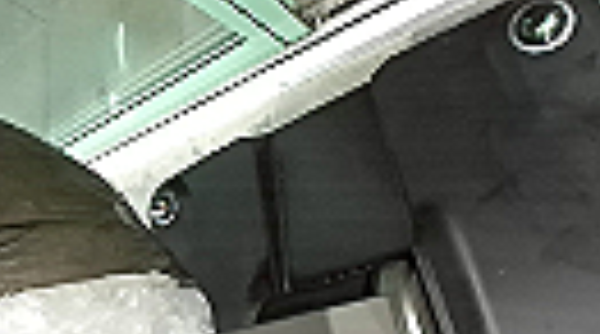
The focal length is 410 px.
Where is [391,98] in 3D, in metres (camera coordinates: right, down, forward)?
(0.105, -0.079, 0.479)

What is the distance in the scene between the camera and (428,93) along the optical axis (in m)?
0.459

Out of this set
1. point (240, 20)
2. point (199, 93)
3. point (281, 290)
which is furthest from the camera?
point (199, 93)

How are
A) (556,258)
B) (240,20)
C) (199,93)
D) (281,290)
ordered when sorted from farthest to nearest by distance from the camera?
(199,93)
(240,20)
(281,290)
(556,258)

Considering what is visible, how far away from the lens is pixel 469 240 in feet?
1.330

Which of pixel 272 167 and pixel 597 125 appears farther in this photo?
pixel 272 167

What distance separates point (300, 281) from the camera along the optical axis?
52.0 cm

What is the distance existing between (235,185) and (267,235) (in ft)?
0.315

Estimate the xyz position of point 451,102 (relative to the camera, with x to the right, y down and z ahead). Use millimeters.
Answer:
(161, -68, 445)

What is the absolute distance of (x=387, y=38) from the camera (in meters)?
0.749

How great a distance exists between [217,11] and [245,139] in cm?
22.2

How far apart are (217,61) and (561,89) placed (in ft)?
2.016

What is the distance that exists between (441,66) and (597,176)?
0.184m

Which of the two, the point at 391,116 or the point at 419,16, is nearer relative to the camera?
the point at 391,116

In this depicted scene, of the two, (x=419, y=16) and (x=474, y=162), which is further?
(x=419, y=16)

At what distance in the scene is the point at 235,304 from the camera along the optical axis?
545mm

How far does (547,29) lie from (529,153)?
123mm

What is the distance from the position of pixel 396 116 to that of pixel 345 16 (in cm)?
35.4

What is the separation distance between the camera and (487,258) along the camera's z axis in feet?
1.297

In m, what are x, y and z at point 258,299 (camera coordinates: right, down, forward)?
(-0.053, 0.171, 0.525)

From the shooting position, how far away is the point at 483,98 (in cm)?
43.1

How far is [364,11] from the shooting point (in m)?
0.742

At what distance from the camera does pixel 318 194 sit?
1.745ft
